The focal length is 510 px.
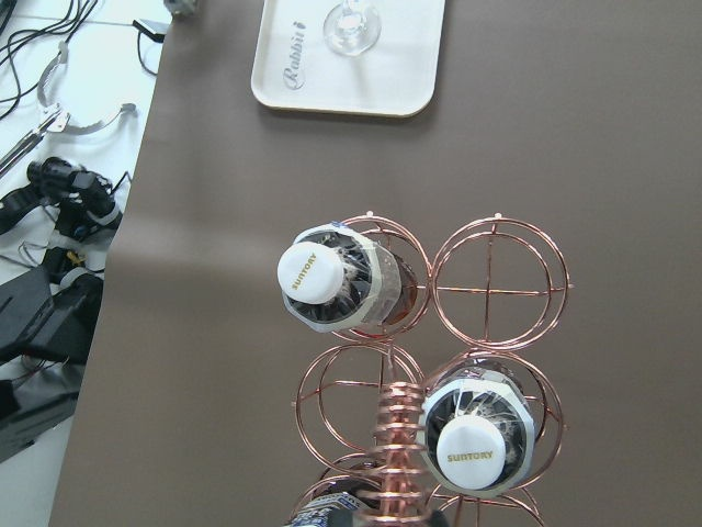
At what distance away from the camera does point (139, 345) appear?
2.027ft

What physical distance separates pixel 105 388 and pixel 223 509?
20.4 cm

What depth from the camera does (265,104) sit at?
0.62 metres

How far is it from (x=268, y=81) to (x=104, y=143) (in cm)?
31.1

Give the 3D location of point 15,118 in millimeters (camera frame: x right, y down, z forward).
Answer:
(-537, -237, 812)

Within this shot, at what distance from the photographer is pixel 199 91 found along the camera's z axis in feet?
2.12

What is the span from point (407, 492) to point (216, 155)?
484 mm

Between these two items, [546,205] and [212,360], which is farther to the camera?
[212,360]

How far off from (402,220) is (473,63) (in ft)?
0.66

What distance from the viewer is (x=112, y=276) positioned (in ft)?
2.08

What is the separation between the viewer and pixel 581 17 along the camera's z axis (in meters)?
0.58

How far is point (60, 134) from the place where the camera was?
79.1cm

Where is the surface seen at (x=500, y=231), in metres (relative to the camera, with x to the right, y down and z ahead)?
(0.165, -0.039, 0.566)

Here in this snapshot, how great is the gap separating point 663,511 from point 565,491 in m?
0.09

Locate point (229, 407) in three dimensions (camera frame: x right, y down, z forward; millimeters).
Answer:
(-141, 163, 589)

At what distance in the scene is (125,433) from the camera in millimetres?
606

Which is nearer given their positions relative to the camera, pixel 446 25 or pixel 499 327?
pixel 499 327

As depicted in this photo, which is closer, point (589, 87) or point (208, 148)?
point (589, 87)

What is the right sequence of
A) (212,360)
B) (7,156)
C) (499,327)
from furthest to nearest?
(7,156)
(212,360)
(499,327)

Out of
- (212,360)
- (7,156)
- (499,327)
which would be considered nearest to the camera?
(499,327)

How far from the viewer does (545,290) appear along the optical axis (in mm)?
550

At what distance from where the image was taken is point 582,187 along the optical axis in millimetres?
557

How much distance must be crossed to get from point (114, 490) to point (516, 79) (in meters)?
0.67
